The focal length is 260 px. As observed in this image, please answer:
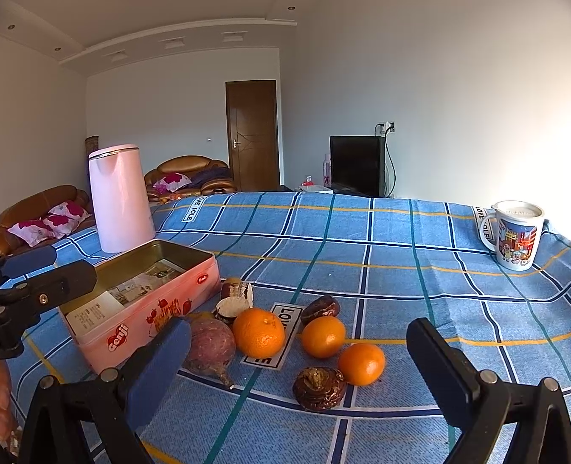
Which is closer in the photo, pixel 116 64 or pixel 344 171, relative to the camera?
pixel 344 171

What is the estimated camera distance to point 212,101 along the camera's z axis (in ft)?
12.810

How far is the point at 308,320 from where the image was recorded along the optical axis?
0.767 feet

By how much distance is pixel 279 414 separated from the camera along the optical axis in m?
0.152

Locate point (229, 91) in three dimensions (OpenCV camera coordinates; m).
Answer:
(-0.990, -2.425, 3.953)

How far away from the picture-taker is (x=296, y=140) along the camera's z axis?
3.691m

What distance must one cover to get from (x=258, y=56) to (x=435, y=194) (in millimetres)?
4053

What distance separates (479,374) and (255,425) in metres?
0.150

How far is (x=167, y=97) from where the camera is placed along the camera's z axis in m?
3.639

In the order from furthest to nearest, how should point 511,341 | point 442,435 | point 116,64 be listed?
point 116,64 → point 511,341 → point 442,435

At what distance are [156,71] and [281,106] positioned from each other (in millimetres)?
2344

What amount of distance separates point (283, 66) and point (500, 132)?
3863 mm

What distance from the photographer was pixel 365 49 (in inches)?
65.60

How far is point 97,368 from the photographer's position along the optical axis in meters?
0.172

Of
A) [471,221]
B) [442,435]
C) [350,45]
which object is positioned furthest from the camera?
[350,45]

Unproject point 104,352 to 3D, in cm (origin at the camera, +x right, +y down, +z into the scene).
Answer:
(-17.0, 10.8, 17.9)

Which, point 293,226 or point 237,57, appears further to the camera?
point 237,57

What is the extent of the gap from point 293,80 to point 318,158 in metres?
1.497

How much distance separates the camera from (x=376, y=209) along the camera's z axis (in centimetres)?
47.2

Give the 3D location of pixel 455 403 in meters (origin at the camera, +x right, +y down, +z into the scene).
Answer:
(0.052, 0.052, 0.054)

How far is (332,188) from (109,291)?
2.174 m

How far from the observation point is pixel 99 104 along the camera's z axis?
3268mm

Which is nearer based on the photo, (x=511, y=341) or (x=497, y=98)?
(x=511, y=341)
